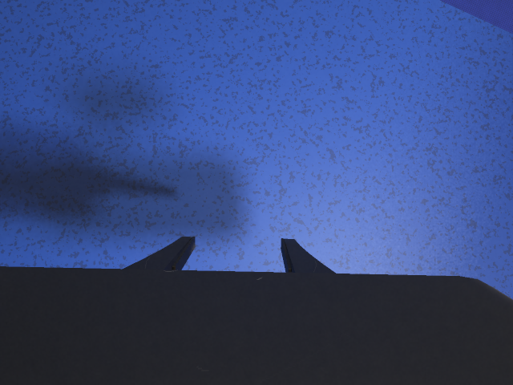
Would the hand remain short of the point at (221,59) following a 6cm forward move along its axis? -> yes
does the gripper need to shift left to line up with the point at (152,23) -> yes
Exercise: find the lateral displacement from the fingertips to the point at (44,182). -> 16.9cm to the left
What horizontal-and-vertical displacement aligns the gripper with the point at (221,59)? -> 2.3cm to the left and 13.0cm up
